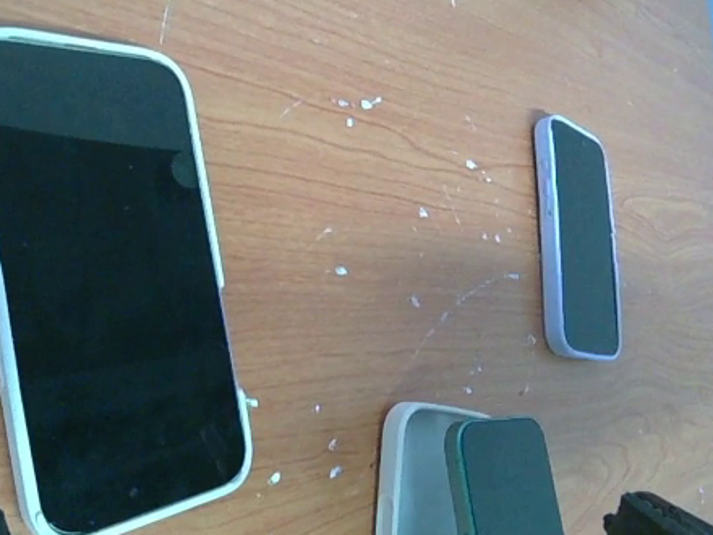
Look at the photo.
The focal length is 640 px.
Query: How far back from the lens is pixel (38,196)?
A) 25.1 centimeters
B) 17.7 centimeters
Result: B
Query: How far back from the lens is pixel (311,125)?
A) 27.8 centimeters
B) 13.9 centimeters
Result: A
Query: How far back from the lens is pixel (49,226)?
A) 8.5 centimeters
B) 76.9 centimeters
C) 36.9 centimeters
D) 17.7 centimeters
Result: D
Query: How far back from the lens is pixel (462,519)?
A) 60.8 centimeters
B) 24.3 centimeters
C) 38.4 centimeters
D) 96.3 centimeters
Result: B
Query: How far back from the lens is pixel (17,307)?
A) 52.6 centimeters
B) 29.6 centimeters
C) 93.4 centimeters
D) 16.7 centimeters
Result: D
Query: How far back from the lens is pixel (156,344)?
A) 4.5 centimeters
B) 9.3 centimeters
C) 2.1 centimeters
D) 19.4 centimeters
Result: D
